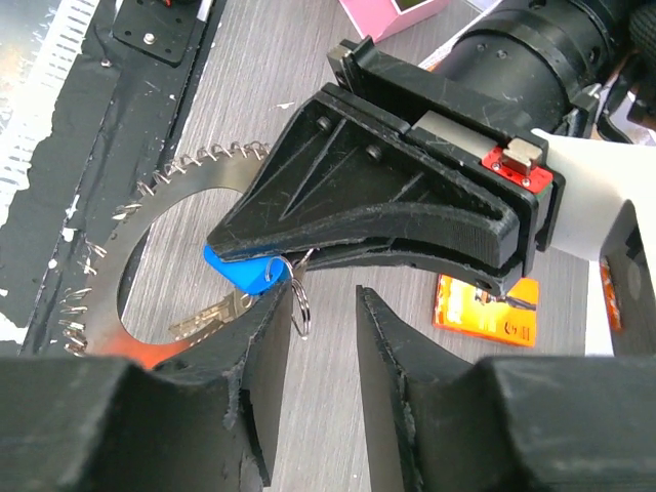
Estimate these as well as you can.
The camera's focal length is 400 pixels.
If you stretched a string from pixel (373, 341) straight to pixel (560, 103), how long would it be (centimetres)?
About 11.7 cm.
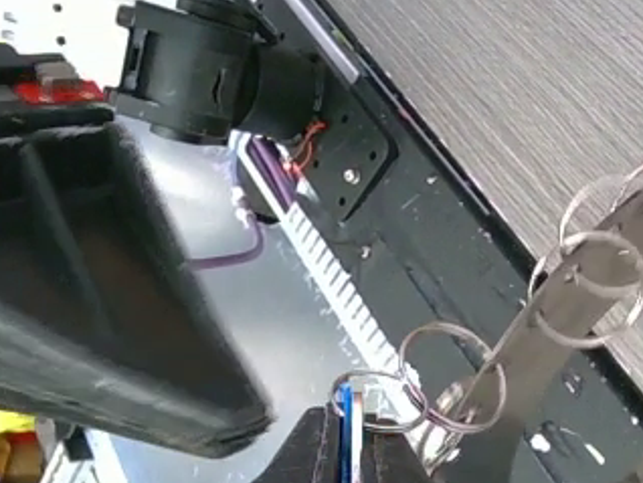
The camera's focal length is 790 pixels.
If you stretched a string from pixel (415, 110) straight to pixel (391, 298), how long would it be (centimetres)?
About 12.2 cm.
